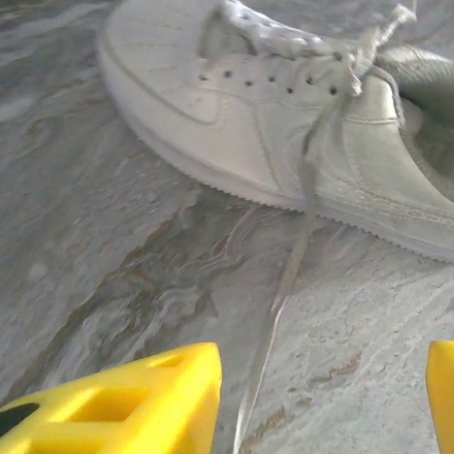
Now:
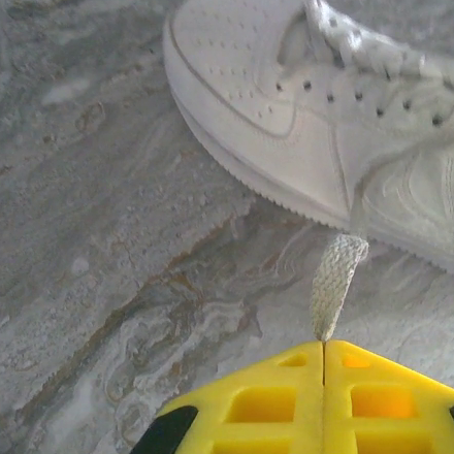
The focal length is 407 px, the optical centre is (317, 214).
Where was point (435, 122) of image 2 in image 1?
[332, 91]
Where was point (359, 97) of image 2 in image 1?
[272, 79]
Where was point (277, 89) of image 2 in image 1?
[201, 80]
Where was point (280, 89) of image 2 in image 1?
[204, 79]
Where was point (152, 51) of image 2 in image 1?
[90, 64]
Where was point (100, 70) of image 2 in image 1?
[42, 87]
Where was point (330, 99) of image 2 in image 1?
[248, 84]
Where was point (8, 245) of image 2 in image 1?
out of view
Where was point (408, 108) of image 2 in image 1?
[310, 83]
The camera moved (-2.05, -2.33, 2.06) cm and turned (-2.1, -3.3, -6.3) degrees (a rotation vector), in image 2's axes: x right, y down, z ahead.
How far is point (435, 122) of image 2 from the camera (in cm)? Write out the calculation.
Same point in image 1: (332, 91)
Lens distortion: small
Without the rotation = (332, 91) rotated by (2.1, 3.3, 6.3) degrees = (370, 78)
Parallax in x = 370 − 435 = -65 px
Pixels from centre = 370 − 317 = 53 px
Depth = (focal length × move right − pixels from centre × move ahead) ÷ parallax = (407 × (-2.05) − 53 × 2.06) ÷ (-65) = (-834.35 − 109.18) ÷ (-65) = -943.53 ÷ (-65) = 14.5 cm
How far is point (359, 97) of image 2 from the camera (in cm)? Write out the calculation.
Same point in image 1: (272, 79)
Lens distortion: small
Without the rotation = (272, 79) rotated by (2.1, 3.3, 6.3) degrees = (311, 60)
Parallax in x = 311 − 359 = -48 px
Pixels from centre = 311 − 317 = -6 px
Depth = (focal length × move right − pixels from centre × move ahead) ÷ parallax = (407 × (-2.05) − (-6) × 2.06) ÷ (-48) = (-834.35 − (-12.36)) ÷ (-48) = -821.99 ÷ (-48) = 17.1 cm
